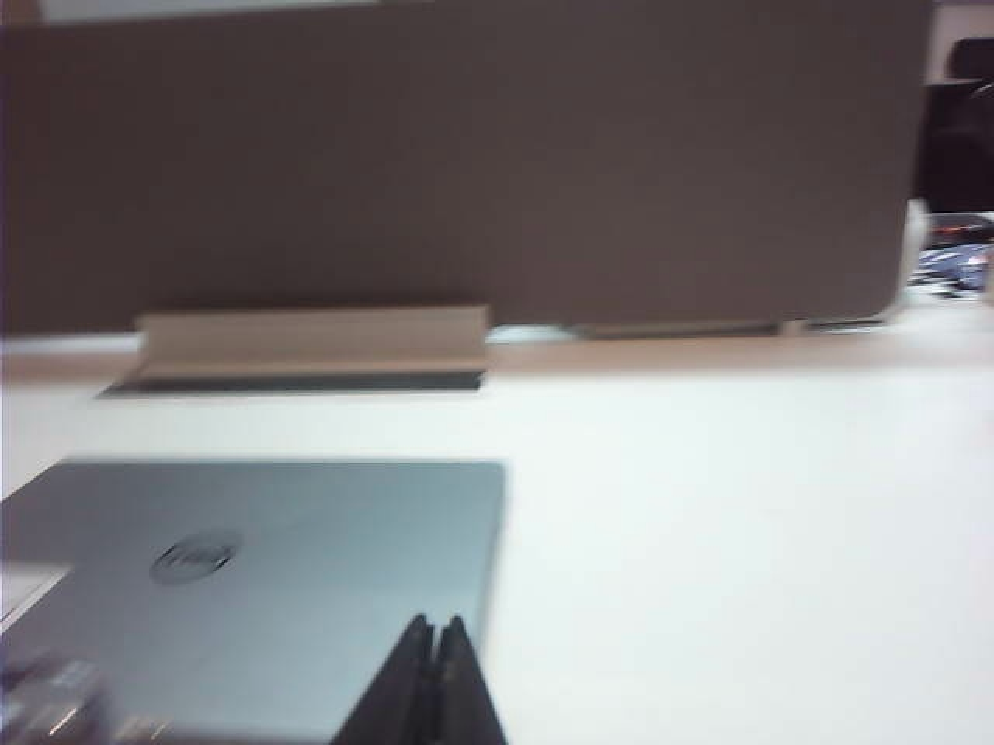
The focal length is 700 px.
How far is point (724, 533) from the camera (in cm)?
42.2
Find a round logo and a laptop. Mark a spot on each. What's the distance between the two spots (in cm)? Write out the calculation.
Round logo: pixel (198, 554), depth ~ 39.0 cm
Laptop: pixel (236, 598), depth ~ 35.4 cm
Offset in the image plane ~ 3.7 cm
Depth offset = 39.0 - 35.4 = 3.6 cm
Total distance = sqrt(offset in the image plane**2 + depth offset**2) = sqrt(3.7**2 + 3.6**2) = 5.2 cm
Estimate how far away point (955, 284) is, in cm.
91.2
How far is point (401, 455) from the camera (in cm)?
53.5
